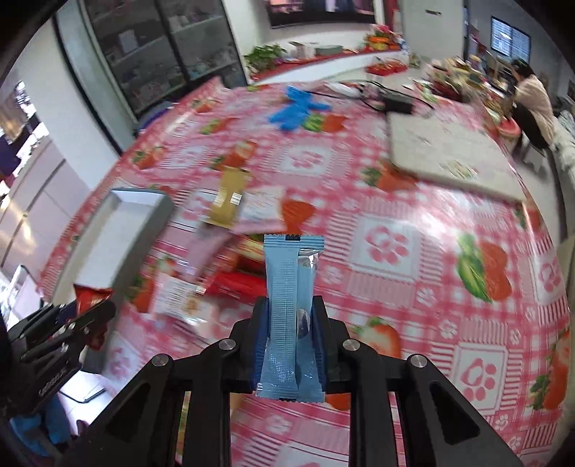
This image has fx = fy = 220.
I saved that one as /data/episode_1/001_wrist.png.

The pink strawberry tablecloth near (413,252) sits 20.6 cm from the camera.
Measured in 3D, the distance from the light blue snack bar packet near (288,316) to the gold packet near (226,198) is 19.2 cm.
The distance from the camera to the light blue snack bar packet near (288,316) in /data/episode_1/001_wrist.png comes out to 10.5 cm.
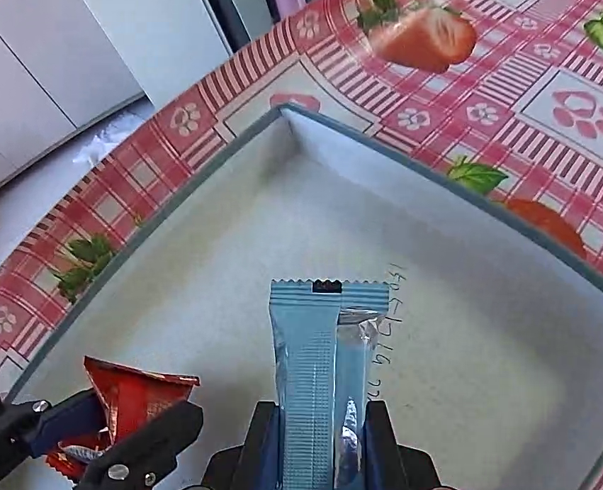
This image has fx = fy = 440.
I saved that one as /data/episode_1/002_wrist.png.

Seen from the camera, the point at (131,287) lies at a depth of 20.7 cm.
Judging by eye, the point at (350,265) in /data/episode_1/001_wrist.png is 21.2 cm from the camera.
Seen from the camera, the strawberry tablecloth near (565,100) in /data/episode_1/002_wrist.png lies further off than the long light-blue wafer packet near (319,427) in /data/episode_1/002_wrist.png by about 12.0 cm.
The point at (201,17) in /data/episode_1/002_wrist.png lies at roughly 100.9 cm from the camera.
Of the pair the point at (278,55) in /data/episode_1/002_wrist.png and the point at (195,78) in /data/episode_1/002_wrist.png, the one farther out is the point at (195,78) in /data/episode_1/002_wrist.png.
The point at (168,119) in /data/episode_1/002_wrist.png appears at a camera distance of 21.8 cm.
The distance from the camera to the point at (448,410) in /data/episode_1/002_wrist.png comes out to 15.4 cm.
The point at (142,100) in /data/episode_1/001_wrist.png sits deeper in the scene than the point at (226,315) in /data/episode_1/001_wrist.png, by 83.5 cm.
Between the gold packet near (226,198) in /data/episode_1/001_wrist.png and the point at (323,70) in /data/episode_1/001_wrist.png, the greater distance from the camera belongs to the point at (323,70) in /data/episode_1/001_wrist.png.
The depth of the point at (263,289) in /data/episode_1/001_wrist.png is 19.6 cm.
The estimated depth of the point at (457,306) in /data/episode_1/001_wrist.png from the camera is 16.7 cm.
